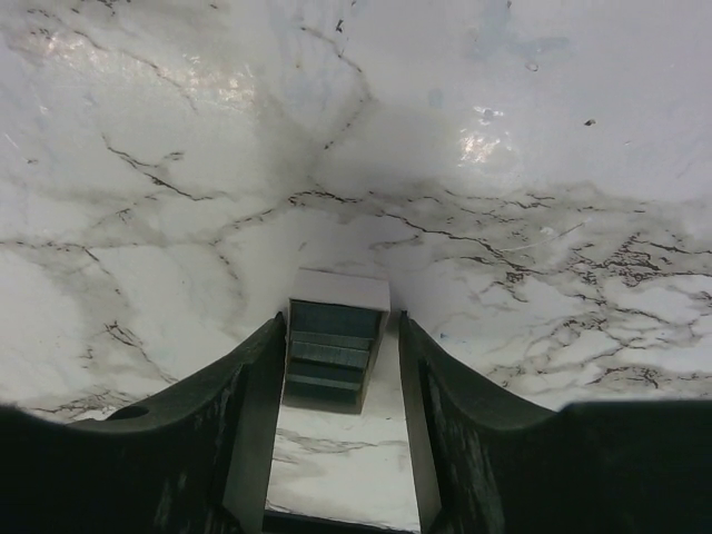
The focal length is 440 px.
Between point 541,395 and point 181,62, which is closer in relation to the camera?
point 181,62

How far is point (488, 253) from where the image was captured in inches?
5.15

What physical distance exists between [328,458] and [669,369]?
146 millimetres

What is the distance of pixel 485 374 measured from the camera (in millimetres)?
165

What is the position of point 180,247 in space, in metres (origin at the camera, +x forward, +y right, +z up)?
(0.133, -0.054, 0.007)

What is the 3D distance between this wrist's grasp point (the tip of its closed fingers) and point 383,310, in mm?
23

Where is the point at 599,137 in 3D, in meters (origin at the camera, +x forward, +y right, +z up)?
(0.108, 0.060, 0.033)

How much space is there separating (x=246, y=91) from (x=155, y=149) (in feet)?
0.099

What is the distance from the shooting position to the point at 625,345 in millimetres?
153

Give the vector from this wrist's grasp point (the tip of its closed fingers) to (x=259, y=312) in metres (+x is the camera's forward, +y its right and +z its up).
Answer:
(-0.001, -0.028, 0.005)

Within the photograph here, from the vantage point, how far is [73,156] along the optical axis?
4.55 inches

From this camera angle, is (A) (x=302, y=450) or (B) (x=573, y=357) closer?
(B) (x=573, y=357)

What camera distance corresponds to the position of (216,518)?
7.6 cm

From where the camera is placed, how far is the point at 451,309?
145 millimetres

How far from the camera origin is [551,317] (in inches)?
5.75

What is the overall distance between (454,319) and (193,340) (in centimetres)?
9.4

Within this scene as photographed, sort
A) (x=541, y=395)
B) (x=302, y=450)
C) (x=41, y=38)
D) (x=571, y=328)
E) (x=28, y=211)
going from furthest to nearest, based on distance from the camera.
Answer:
(x=302, y=450) > (x=541, y=395) > (x=571, y=328) > (x=28, y=211) > (x=41, y=38)

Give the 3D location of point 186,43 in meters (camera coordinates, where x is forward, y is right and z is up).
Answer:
(0.098, -0.039, 0.051)

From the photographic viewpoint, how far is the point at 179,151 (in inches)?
4.49

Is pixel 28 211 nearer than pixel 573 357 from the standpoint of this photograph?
Yes

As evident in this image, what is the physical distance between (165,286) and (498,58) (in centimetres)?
11.8

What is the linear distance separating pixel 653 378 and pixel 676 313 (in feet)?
0.112

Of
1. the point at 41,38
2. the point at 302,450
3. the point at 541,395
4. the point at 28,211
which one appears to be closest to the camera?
the point at 41,38

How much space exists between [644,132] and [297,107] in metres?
0.086

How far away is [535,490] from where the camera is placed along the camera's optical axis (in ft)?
0.140

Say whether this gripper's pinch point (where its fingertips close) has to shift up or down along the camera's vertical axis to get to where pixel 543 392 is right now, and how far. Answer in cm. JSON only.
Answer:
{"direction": "down", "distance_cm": 2.8}

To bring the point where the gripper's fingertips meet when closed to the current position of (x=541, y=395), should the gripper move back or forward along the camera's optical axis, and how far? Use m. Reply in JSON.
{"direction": "forward", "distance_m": 0.022}
